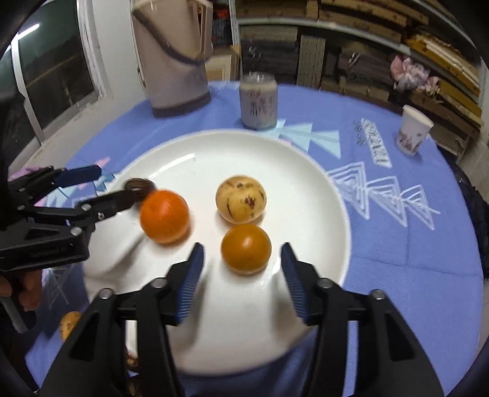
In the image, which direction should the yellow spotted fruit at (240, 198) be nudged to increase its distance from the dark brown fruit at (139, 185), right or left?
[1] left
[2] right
2
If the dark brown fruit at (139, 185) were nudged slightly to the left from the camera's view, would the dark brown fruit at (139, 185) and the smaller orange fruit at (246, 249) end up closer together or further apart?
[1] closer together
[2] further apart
2
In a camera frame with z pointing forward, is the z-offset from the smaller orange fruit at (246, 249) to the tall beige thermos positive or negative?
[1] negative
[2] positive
2
